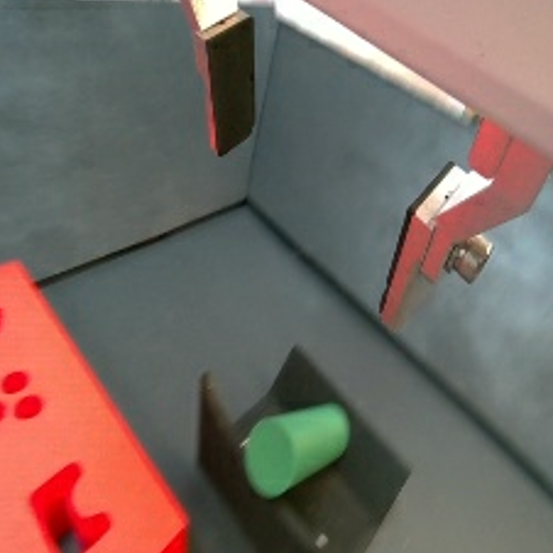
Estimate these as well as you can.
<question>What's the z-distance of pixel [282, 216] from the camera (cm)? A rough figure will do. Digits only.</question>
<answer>50</answer>
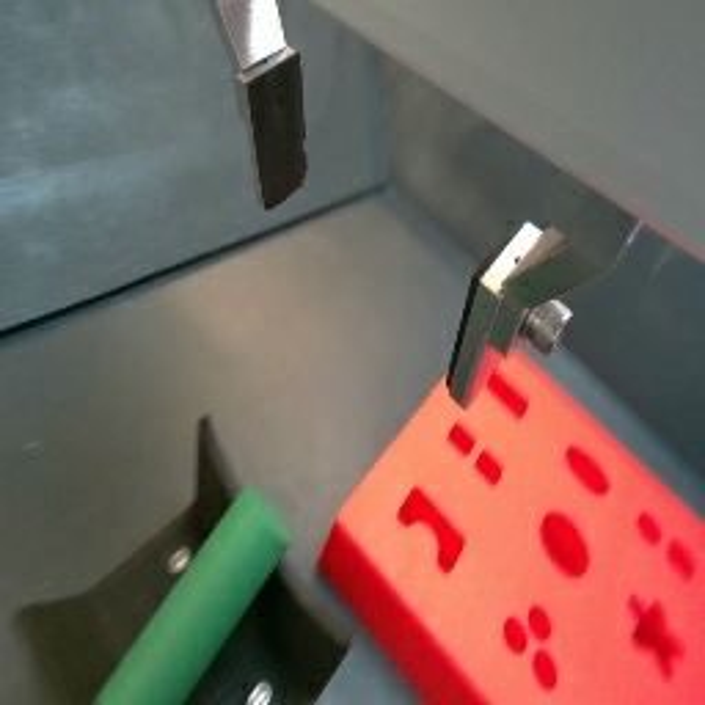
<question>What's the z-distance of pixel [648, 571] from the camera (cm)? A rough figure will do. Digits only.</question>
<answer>31</answer>
